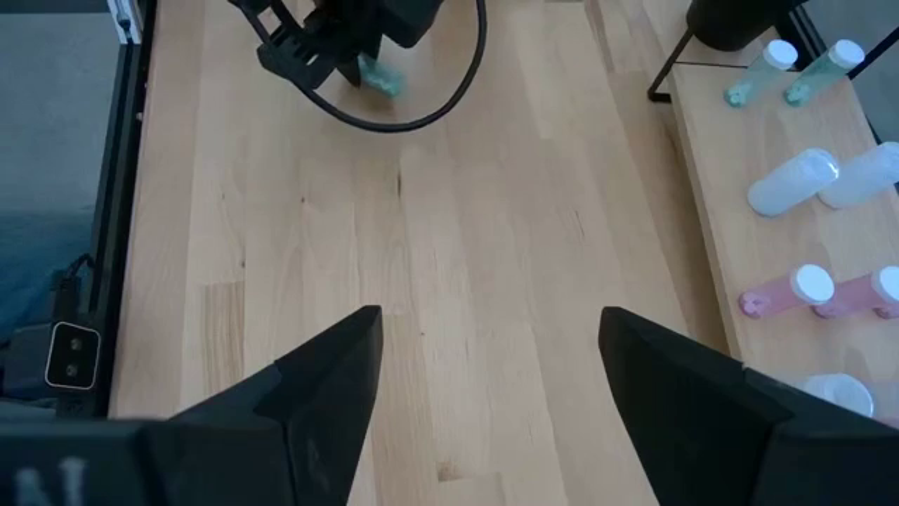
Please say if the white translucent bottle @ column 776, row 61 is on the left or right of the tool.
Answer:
For the white translucent bottle @ column 776, row 61, it's right.
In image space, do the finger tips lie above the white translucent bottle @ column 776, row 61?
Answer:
No.
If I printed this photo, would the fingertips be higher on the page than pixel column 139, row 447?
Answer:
Yes.
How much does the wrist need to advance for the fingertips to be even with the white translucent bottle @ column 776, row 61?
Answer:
Approx. 328 millimetres.
